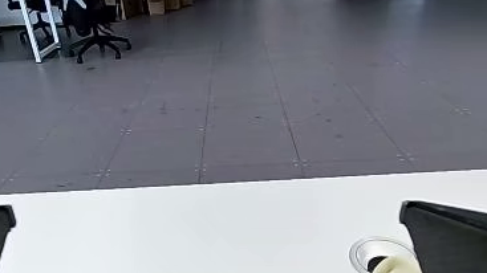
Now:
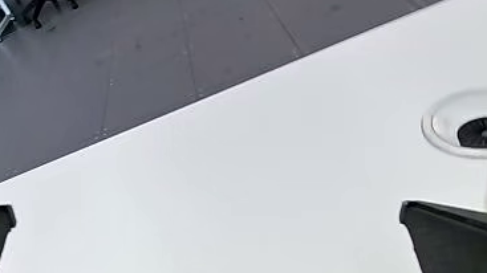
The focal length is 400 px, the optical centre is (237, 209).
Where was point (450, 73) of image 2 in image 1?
[378, 218]
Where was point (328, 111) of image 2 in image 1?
[297, 217]
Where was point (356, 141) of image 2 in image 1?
[308, 241]
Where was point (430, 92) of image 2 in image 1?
[362, 226]
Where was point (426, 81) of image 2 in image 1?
[362, 218]
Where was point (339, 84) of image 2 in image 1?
[310, 202]
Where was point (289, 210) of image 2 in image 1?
[253, 271]
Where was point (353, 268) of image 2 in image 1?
out of view
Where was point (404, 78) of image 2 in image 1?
[350, 212]
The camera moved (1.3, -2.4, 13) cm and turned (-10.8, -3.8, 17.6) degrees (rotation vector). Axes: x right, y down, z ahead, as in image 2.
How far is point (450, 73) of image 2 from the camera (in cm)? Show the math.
In image 1: (378, 218)
Lens distortion: small
Without the rotation = (378, 218) rotated by (10.8, 3.8, -17.6) degrees = (396, 93)
Disparity in x = 396 - 450 = -54 px
Pixels from centre = 396 - 237 = 159 px
Depth = (focal length * move right - pixels from centre * move ahead) / disparity = (400 * 1.3 - 159 * 13) / (-54) = (520 - 2067) / (-54) = -1547 / (-54) = 28.6 cm
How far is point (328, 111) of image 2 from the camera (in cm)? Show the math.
In image 1: (297, 217)
Lens distortion: small
Without the rotation = (297, 217) rotated by (10.8, 3.8, -17.6) degrees = (313, 118)
Disparity in x = 313 - 328 = -15 px
Pixels from centre = 313 - 237 = 76 px
Depth = (focal length * move right - pixels from centre * move ahead) / disparity = (400 * 1.3 - 76 * 13) / (-15) = (520 - 988) / (-15) = -468 / (-15) = 31.2 cm
